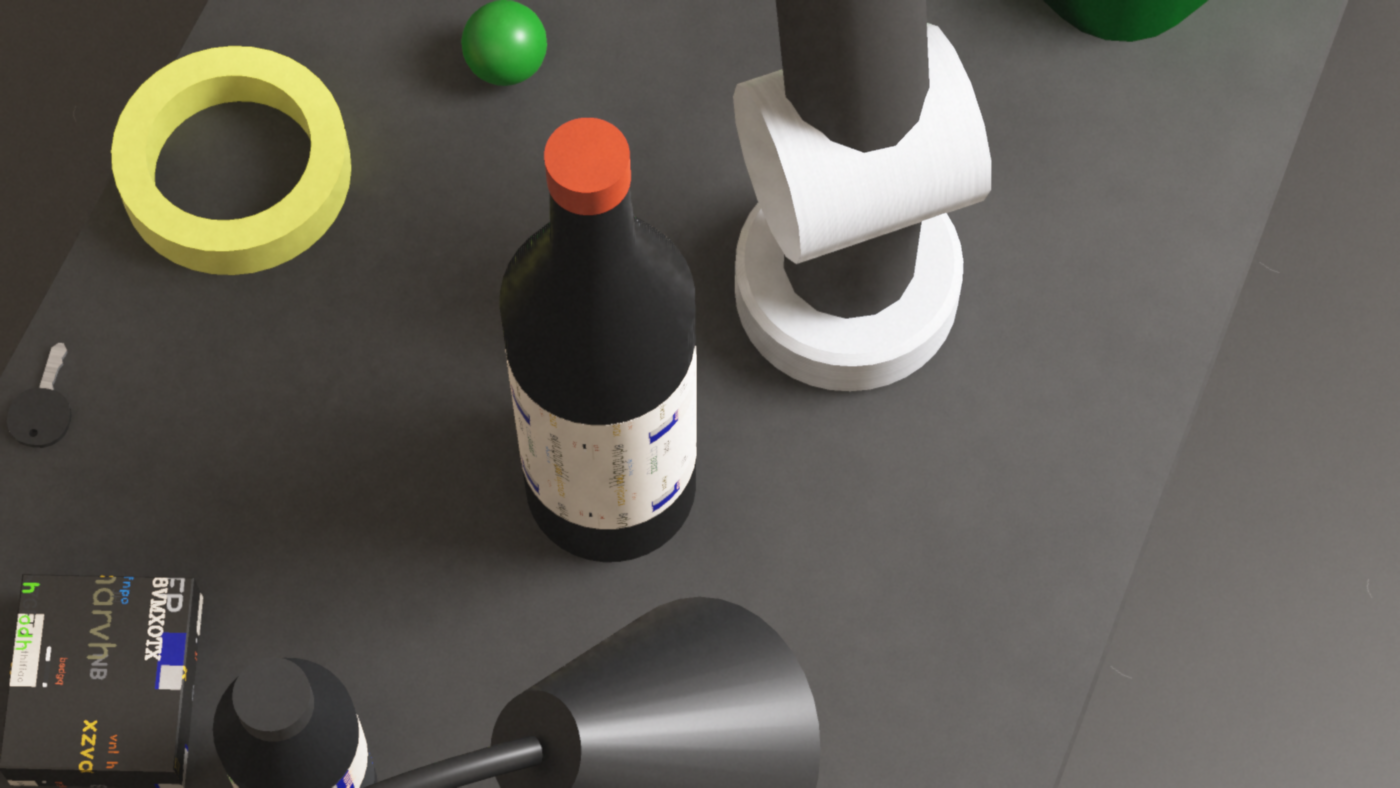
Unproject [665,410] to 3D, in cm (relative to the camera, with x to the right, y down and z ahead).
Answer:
(-1.4, 0.7, 118.3)

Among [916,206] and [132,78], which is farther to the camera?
[132,78]

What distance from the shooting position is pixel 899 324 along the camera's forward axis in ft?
4.318

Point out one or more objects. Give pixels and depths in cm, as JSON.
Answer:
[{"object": "bottle", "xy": [290, 729], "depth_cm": 114.7}]

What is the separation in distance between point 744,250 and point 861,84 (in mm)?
182

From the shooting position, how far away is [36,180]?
2.087 metres

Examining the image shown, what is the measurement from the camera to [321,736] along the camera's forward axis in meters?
1.167

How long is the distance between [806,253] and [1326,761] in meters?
0.838

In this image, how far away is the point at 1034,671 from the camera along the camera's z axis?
1.287 meters

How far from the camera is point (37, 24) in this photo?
2.140 metres

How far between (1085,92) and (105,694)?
53.1cm

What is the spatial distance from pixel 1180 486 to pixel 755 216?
731 mm

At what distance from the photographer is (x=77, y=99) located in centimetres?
211.4

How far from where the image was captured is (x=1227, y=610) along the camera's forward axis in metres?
1.955

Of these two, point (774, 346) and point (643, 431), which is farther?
point (774, 346)

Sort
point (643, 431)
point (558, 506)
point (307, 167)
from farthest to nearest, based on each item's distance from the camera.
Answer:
1. point (307, 167)
2. point (558, 506)
3. point (643, 431)

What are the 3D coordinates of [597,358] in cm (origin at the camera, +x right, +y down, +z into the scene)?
(-3.9, -1.3, 112.8)

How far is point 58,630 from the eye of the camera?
1.267m
